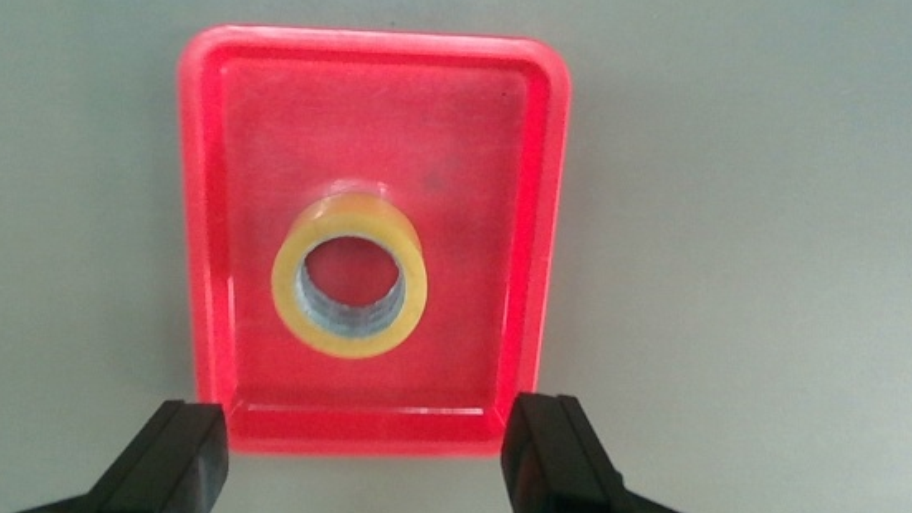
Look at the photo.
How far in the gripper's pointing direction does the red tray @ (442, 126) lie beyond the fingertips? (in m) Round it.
0.32 meters

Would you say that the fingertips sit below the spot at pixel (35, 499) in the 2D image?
no

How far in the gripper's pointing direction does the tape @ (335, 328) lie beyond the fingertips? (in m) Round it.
0.31 meters

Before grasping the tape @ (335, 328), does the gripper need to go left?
yes

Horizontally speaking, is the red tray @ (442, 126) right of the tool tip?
yes

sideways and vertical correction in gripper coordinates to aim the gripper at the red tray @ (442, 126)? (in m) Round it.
0.04 meters right and 0.08 meters up

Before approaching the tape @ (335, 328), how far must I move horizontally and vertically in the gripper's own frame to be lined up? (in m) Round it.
0.04 meters left and 0.07 meters down

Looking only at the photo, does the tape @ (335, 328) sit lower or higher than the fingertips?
higher

